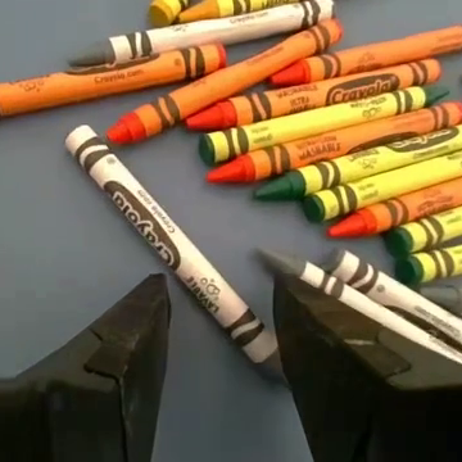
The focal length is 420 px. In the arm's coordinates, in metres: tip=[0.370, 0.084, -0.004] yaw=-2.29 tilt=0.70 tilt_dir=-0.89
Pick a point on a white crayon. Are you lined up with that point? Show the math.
White crayon: at (161, 241)
Where the gripper would land if it went straight down: (221, 300)
Error right in the image ~ -0.016 m
Error up in the image ~ 0.015 m
Image right, in the arm's axes = (cos(yaw), sin(yaw)) = (cos(-2.29), sin(-2.29)) = (-0.659, -0.752)
Image up, in the arm's axes = (-sin(yaw), cos(yaw)) = (0.752, -0.659)
Move = error right * image right + error up * image up = -0.016 * (-0.659, -0.752) + 0.015 * (0.752, -0.659) = (0.022, 0.002) m
New position = tip + move = (0.370, 0.084) + (0.022, 0.002) = (0.392, 0.086) m
Length of the move = sqrt(0.022**2 + 0.002**2) = 0.022 m
Lined up (within 0.02 m)? 0.022 >= 0.02, so no
